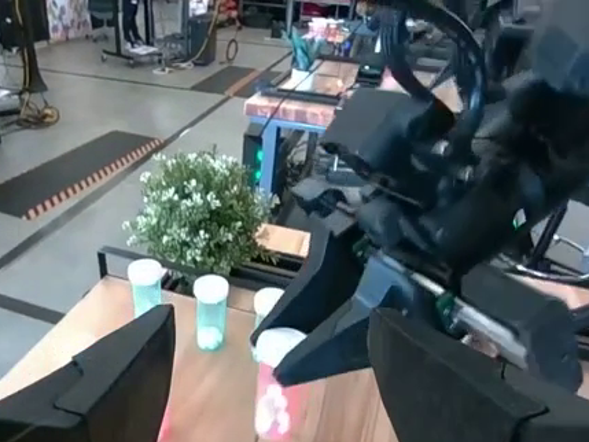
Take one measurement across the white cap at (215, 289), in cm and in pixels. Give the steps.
Actual span ≈ 2.7 cm
Edges: (194, 289), (228, 289)
Span in the image = 228 - 194 = 34 px
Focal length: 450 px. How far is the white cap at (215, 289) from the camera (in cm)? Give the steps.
Distance from the camera = focal length * actual span / span in the image = 450 * 2.7 / 34 = 35.7 cm
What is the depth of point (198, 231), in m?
0.516
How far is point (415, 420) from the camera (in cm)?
8.5
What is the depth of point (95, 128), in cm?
362.2
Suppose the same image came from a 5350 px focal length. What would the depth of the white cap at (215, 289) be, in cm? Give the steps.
Distance from the camera = focal length * actual span / span in the image = 5350 * 2.7 / 34 = 424.9 cm
